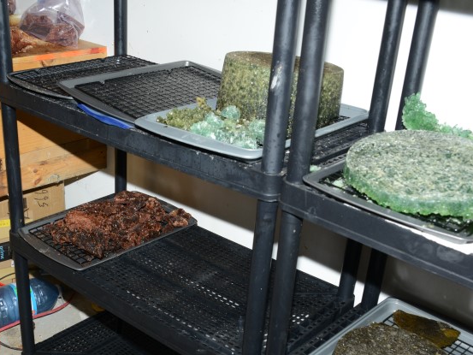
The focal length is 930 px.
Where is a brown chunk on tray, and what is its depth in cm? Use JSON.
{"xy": [115, 223], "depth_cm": 210.3}
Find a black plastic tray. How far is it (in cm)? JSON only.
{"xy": [72, 251], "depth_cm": 206.6}
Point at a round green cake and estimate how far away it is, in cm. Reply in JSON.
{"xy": [426, 173], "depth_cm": 149.2}
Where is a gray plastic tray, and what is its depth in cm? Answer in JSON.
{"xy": [409, 219], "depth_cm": 144.8}
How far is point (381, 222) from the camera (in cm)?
145.4
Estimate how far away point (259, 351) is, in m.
1.716
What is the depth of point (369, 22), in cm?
184.1
